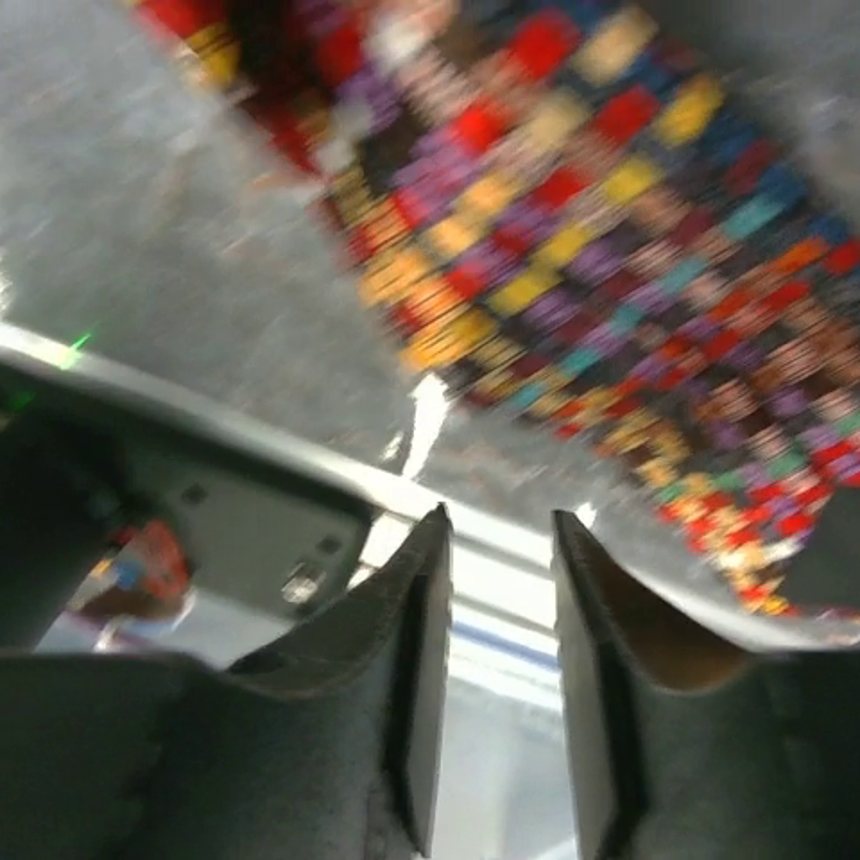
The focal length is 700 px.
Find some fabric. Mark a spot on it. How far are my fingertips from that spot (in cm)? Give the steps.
Where the fingertips would meet: at (501, 529), depth: about 14.9 cm
Fabric: at (583, 242), depth: about 10.9 cm
Ahead = object depth - fingertip depth = 10.9 - 14.9 = -4.0 cm
Right of the fingertips: about 1.3 cm
Down from the fingertips: about -5.0 cm
Total distance = sqrt(ahead^2 + right^2 + down^2) = sqrt((-4.0)^2 + 1.3^2 + (-5.0)^2) = 6.5 cm
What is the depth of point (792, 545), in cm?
16.7
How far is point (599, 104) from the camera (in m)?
0.09
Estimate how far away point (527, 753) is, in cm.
30.6
